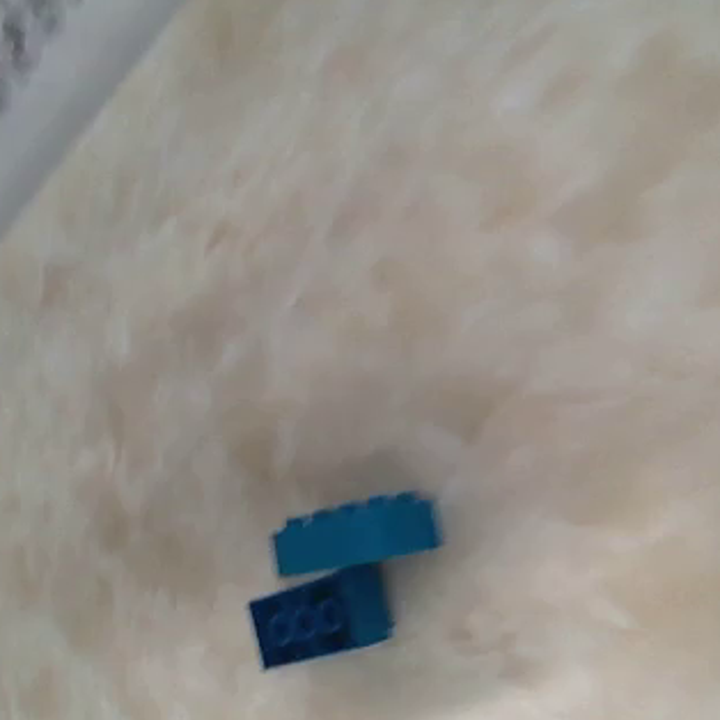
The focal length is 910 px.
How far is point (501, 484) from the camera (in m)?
0.338
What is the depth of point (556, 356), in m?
0.320
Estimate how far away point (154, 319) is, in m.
0.461
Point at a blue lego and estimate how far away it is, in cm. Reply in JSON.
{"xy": [390, 526], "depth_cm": 33.7}
